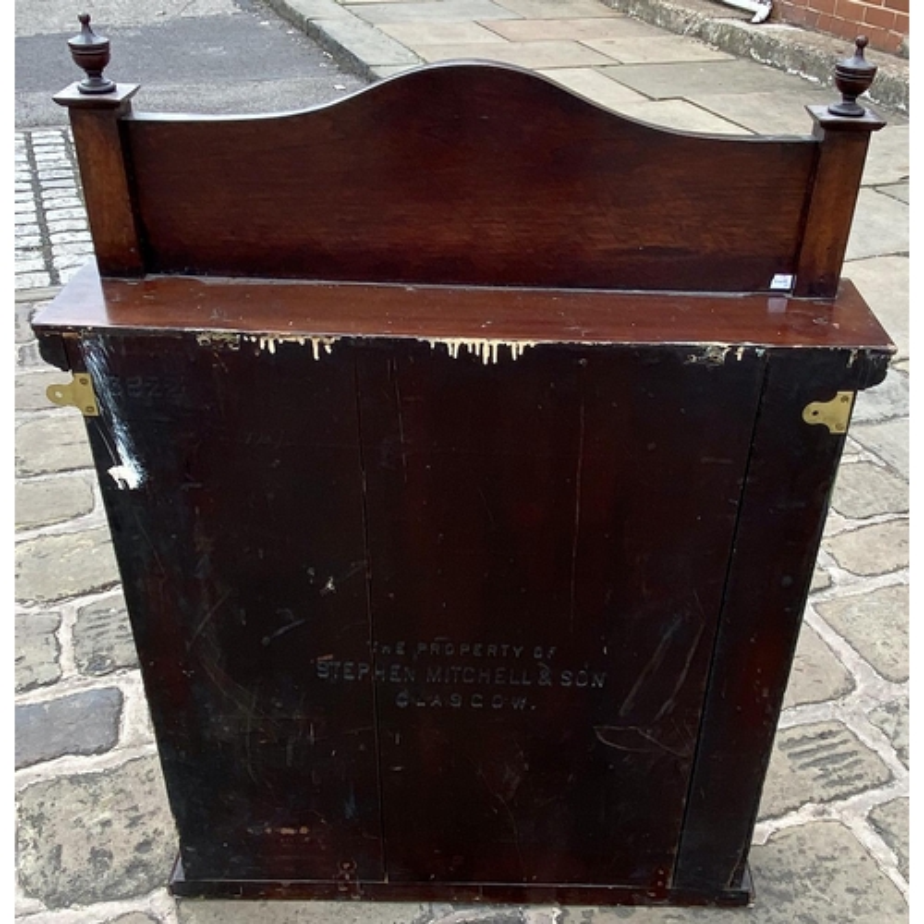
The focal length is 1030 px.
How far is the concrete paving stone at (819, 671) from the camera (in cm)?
261.5
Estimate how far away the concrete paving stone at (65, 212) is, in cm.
515.6
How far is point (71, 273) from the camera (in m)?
4.543
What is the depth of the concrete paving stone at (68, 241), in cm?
486.7
